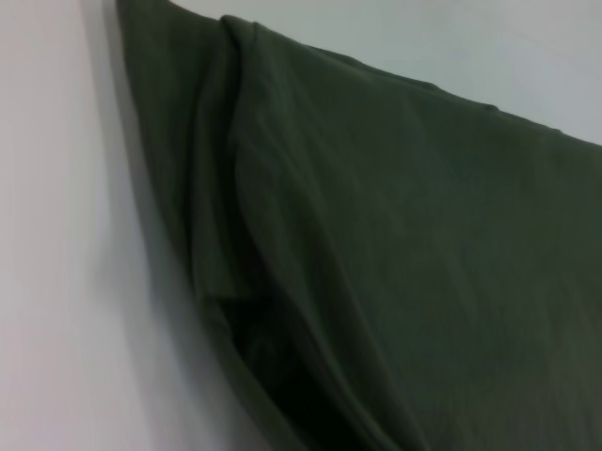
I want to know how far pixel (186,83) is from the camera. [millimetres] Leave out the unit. 241
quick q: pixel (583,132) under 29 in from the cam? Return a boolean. True
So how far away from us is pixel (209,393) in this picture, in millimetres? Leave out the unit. 190
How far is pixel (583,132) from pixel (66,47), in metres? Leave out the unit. 0.420
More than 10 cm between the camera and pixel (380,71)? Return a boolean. True
